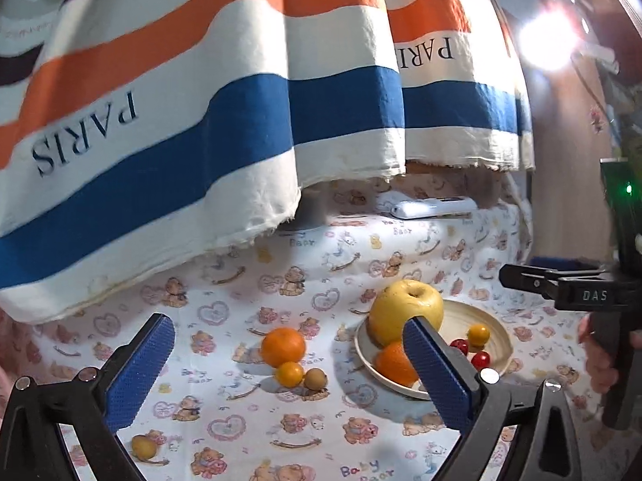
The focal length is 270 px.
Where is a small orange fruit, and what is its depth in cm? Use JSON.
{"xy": [284, 344], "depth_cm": 27.9}
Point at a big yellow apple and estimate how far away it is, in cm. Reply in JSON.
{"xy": [404, 300], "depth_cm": 26.6}
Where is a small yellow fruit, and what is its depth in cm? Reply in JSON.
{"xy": [288, 374], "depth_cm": 25.1}
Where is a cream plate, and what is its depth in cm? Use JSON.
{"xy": [461, 316], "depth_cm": 31.5}
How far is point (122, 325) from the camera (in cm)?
26.3
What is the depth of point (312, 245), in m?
0.30
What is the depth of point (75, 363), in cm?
24.3
